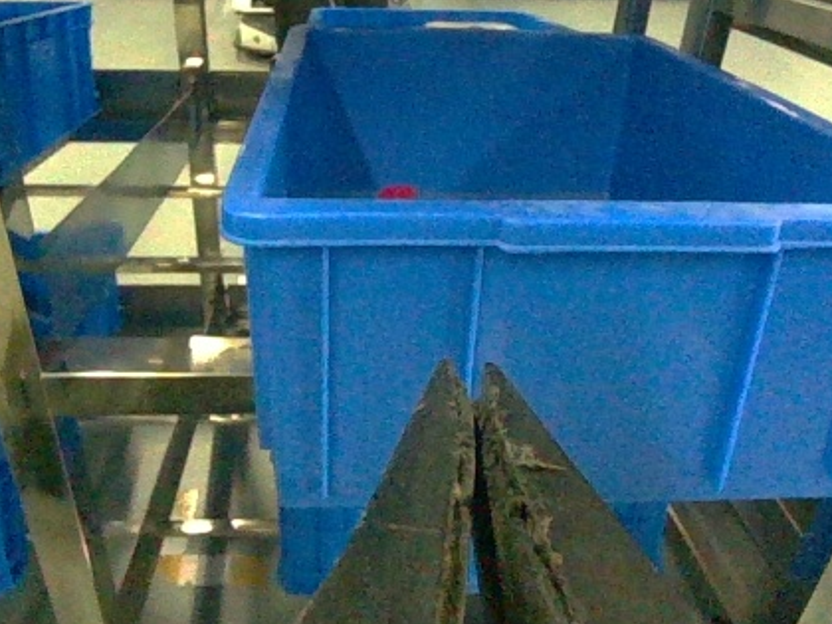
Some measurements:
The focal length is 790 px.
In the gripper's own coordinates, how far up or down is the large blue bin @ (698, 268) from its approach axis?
0.127 m down
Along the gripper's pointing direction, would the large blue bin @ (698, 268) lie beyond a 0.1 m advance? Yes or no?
yes
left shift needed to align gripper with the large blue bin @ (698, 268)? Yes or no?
no
